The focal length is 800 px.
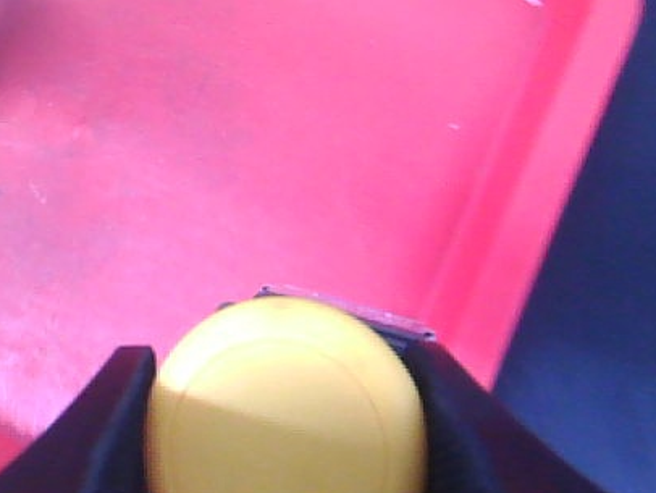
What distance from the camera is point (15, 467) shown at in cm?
8.3

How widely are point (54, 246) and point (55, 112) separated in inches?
2.02

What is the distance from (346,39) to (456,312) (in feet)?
0.35

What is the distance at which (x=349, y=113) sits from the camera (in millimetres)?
284

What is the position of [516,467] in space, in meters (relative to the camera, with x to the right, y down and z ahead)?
(0.019, 0.023, 0.086)

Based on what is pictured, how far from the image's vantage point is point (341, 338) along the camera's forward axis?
0.10 metres

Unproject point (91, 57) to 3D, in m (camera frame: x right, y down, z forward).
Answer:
(-0.090, -0.072, 0.296)

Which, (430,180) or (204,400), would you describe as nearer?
(204,400)

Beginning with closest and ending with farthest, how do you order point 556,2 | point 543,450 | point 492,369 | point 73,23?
point 543,450 < point 492,369 < point 556,2 < point 73,23

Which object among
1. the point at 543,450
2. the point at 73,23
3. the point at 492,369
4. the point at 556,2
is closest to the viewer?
the point at 543,450

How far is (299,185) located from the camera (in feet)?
0.93

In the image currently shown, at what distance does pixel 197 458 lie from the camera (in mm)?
99

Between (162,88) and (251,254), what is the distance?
0.07 meters

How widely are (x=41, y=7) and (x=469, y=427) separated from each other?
269 mm

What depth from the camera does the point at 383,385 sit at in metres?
0.10

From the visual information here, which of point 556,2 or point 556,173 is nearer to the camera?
point 556,173

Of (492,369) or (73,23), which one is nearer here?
(492,369)

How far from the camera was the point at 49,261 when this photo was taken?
0.945 feet

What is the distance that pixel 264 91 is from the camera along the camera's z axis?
0.29 meters

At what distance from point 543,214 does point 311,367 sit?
16.0cm

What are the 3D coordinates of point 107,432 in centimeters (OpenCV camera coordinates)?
(-2.5, 2.1, 9.1)

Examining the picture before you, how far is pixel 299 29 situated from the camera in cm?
29.0
